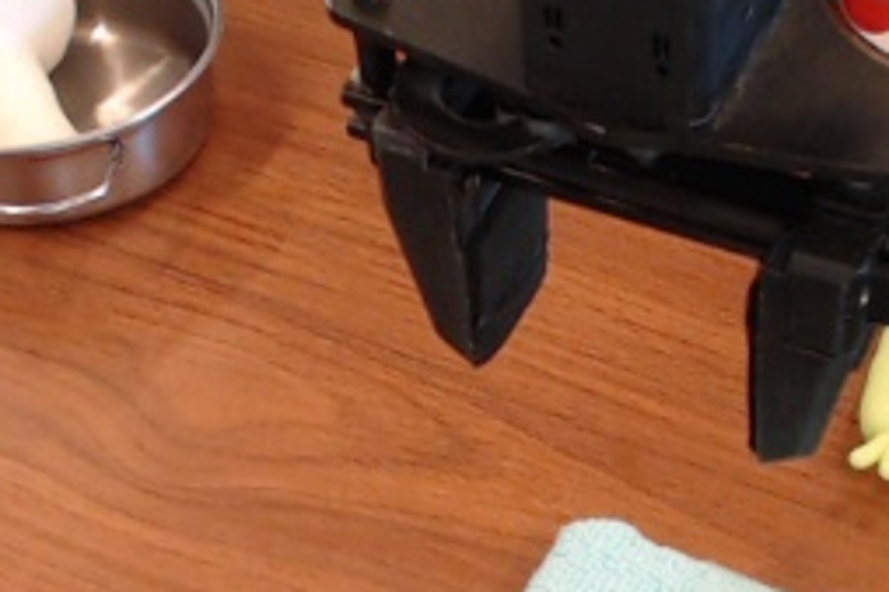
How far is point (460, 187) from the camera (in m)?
0.328
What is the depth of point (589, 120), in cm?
30.1
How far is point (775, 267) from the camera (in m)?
0.304
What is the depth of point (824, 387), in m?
0.319
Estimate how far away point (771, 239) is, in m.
0.314
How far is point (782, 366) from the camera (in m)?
0.320
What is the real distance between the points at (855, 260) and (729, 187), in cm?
2.5
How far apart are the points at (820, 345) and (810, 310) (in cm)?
0.7
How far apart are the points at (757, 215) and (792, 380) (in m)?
0.026
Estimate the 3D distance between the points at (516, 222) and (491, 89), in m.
0.028
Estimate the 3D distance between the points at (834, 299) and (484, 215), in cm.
6.4
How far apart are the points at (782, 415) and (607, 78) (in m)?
0.064
